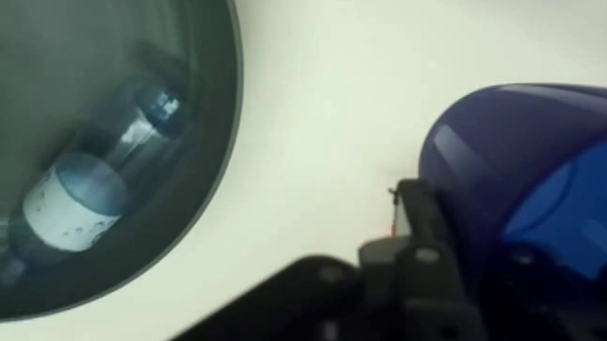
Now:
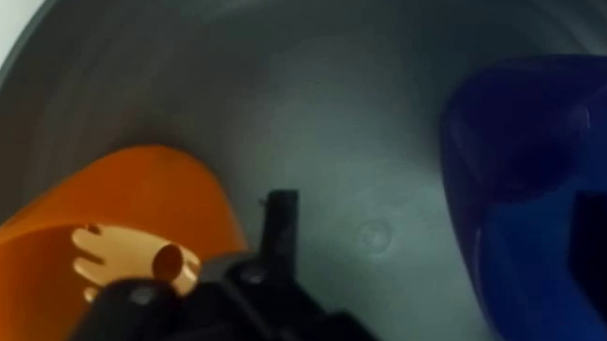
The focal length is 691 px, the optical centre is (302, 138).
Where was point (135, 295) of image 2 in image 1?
on the gripper
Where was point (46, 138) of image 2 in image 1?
out of view
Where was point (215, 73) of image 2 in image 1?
out of view
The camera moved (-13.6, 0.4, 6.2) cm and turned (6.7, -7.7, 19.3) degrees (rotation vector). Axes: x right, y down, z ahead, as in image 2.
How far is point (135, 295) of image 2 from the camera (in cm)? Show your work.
In image 1: it moves with the camera, so can't triangulate
Estimated depth: about 11.2 cm
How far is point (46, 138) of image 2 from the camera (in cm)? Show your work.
In image 1: out of view, so can't triangulate
Estimated depth: about 21.6 cm
